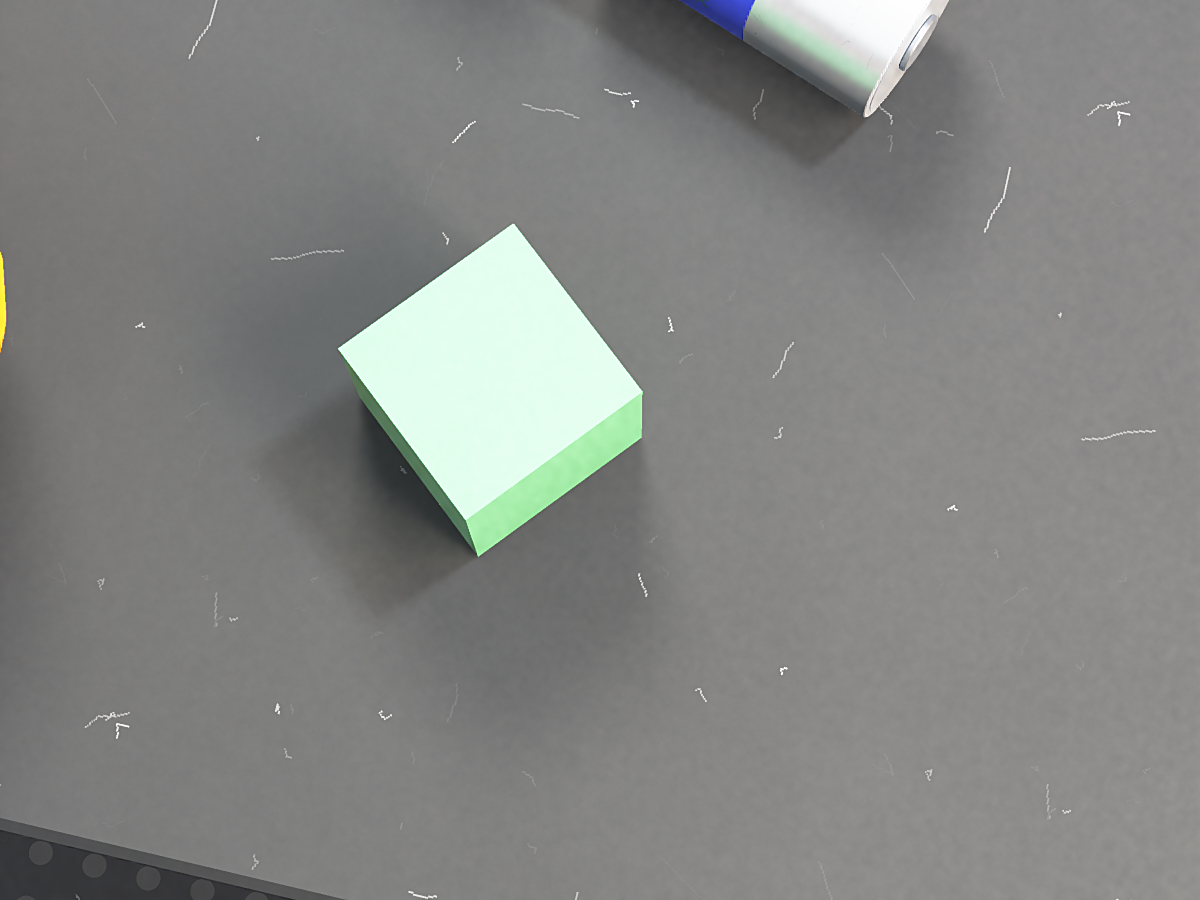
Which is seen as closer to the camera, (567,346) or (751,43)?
(567,346)

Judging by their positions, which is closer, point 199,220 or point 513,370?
point 513,370

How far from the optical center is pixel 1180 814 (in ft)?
1.553

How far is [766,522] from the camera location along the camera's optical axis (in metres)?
0.485

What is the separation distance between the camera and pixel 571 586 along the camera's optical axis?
483 mm

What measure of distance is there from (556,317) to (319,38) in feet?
0.285

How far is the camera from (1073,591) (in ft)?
1.581

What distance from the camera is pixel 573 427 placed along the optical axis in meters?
0.451

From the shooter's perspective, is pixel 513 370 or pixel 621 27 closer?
pixel 513 370

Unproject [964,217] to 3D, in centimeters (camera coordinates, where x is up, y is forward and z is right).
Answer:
(4.3, 49.6, 6.7)

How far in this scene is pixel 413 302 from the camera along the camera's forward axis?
45.6cm

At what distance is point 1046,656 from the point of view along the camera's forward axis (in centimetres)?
47.9

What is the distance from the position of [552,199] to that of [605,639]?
0.272 ft

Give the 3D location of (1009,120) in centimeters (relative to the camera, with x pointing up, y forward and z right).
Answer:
(6.1, 50.0, 7.6)

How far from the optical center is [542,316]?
455 mm

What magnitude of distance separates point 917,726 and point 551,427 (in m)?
0.087

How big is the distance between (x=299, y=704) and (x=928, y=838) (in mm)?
114

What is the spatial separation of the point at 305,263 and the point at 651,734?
108mm

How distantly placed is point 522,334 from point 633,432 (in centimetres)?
3.5

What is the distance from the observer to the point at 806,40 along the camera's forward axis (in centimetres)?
47.7

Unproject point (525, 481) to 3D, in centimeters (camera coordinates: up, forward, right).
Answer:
(-0.5, 45.3, -1.3)
